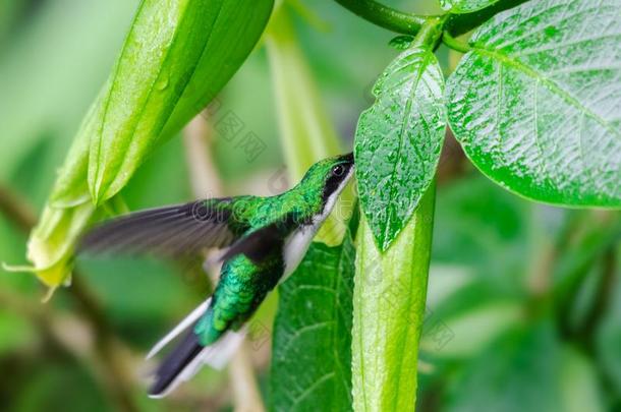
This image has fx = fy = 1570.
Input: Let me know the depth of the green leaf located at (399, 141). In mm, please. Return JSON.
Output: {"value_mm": 431}
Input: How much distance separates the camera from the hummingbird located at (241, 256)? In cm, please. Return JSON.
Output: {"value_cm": 47.2}
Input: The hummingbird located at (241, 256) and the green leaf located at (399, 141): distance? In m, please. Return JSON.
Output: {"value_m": 0.069}
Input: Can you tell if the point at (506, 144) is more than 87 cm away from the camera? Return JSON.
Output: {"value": false}
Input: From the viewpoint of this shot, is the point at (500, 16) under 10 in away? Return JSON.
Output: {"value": false}
